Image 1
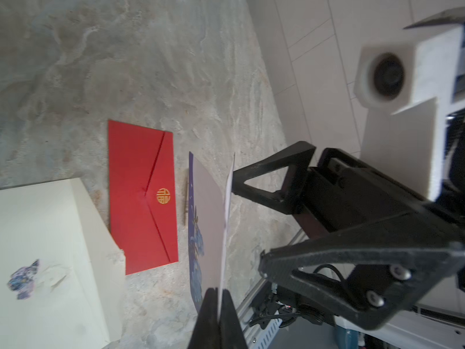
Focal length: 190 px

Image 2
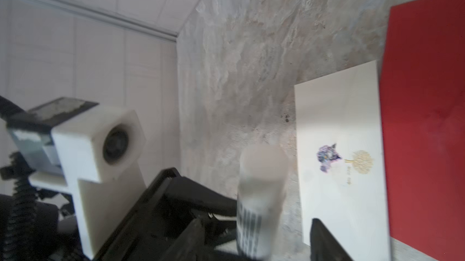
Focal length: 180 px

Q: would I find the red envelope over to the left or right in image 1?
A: left
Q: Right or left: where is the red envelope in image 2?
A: right
